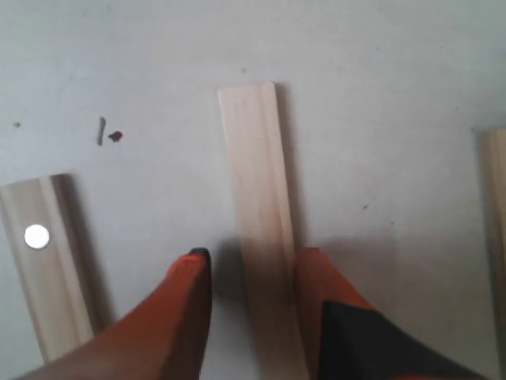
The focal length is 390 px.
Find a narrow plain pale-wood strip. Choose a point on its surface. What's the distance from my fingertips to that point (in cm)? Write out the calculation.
Where the fingertips would meet: pixel (257, 276), depth: about 12.0 cm
Narrow plain pale-wood strip: pixel (254, 182), depth: about 12.5 cm
Forward = object depth - fingertip depth = 12.5 - 12.0 = 0.5 cm
Right of the fingertips: about -0.1 cm
Down from the fingertips: about -2.9 cm
Straight-line distance = sqrt(forward^2 + right^2 + down^2) = sqrt(0.5^2 + (-0.1)^2 + (-2.9)^2) = 2.9 cm
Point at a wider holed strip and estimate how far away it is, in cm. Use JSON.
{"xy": [44, 261], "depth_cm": 12.3}
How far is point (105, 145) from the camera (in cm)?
12.2
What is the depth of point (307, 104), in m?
0.125
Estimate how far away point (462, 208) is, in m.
0.133
